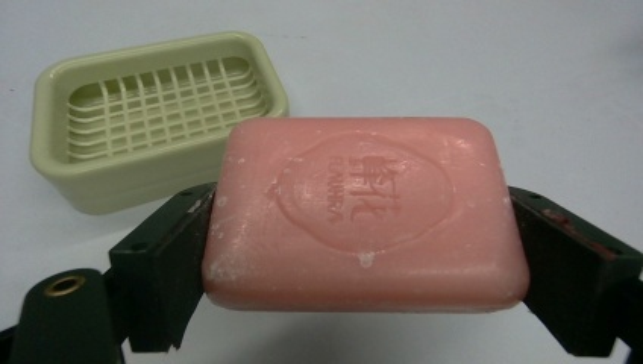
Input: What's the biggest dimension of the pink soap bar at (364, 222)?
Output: 7.1 centimetres
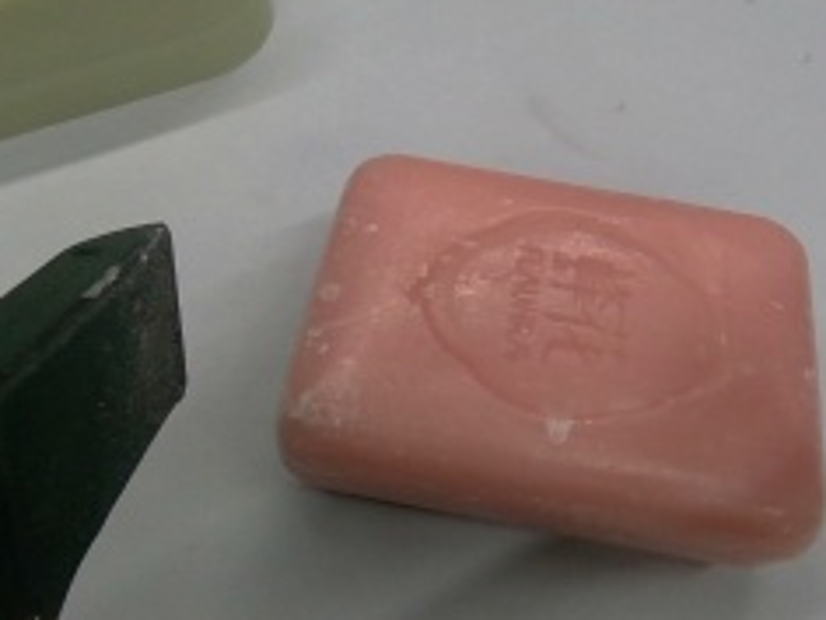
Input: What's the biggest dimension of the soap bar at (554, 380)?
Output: 7.5 centimetres
